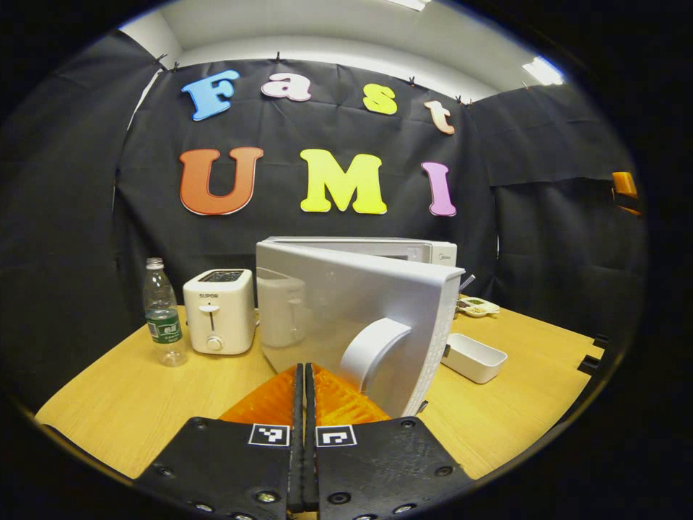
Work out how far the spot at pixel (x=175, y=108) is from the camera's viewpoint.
Estimated at 53.3 cm.
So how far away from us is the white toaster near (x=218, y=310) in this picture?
It's roughly 34.0 cm from the lens.
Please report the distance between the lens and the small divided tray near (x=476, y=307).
That's 65.7 cm.
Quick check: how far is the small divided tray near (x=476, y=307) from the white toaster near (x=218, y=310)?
The distance is about 72.6 cm.
